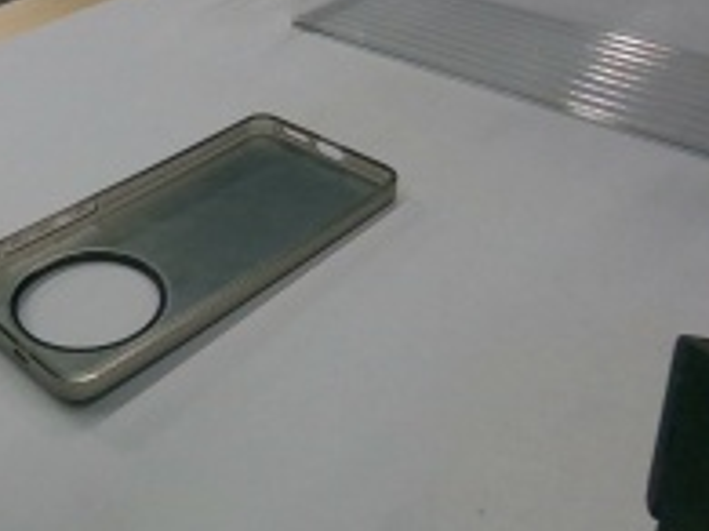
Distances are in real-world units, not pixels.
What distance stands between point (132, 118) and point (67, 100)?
4.0cm

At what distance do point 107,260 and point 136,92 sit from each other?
0.449ft

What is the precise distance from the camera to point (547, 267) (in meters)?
0.31

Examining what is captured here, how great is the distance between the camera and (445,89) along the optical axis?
1.348ft

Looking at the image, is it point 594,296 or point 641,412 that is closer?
point 641,412

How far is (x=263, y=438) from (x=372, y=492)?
35 millimetres

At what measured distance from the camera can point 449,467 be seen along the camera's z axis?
0.23 meters

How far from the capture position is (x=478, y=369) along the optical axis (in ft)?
0.86

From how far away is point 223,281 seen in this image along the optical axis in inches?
11.13

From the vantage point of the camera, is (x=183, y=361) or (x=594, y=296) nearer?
(x=183, y=361)

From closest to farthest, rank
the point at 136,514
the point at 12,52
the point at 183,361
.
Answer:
1. the point at 136,514
2. the point at 183,361
3. the point at 12,52

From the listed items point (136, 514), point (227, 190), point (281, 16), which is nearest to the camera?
point (136, 514)

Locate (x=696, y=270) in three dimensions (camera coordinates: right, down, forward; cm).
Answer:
(12.1, 0.3, 31.3)

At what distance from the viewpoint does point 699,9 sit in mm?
353

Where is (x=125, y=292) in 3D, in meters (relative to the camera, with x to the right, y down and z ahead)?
(-0.082, 0.010, 0.275)

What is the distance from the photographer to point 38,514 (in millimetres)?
200

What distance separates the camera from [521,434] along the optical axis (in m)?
0.24

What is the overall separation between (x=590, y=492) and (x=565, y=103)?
8.58 inches

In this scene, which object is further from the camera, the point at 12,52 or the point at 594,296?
the point at 12,52

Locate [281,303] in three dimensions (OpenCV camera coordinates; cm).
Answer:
(-2.6, 1.4, 27.8)

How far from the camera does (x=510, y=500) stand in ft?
0.74

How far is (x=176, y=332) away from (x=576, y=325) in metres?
0.14

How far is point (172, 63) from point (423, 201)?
171 millimetres
